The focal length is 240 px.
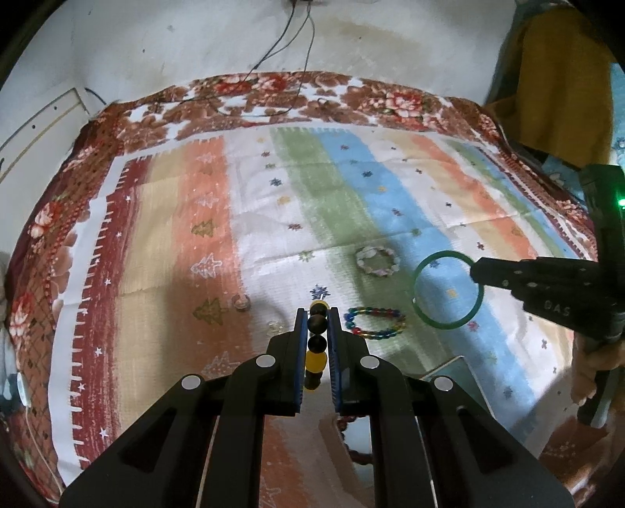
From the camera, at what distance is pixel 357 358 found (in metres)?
0.08

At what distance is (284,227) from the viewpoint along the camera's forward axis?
35.2 cm

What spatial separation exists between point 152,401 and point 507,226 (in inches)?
29.16

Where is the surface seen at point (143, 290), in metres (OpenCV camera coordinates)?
(-0.229, 0.042, 0.256)

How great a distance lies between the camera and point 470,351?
25.8 cm

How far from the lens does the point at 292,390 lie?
6.6 centimetres

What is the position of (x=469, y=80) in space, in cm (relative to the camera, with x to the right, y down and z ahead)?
(87.2, -101.4, 87.0)

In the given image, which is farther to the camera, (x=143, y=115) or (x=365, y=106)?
(x=365, y=106)

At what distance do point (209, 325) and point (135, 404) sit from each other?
136 mm

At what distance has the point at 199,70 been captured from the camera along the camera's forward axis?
0.65 m

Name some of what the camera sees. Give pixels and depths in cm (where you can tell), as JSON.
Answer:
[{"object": "multicoloured bead bracelet", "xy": [375, 321]}, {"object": "striped cloth", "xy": [391, 188], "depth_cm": 45.5}, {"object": "bangle", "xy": [447, 291]}, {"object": "pale shell bracelet", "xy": [377, 262]}, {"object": "yellow-and-black bead bracelet", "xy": [316, 336]}]

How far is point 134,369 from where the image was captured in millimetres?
192

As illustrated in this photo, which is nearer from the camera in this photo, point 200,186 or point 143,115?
point 200,186

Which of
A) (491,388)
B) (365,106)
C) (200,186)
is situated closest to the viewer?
(491,388)

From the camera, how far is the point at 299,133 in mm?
549

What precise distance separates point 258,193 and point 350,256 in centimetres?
19.3

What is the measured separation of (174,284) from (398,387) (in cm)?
29.3

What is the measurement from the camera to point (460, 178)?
21.58 inches
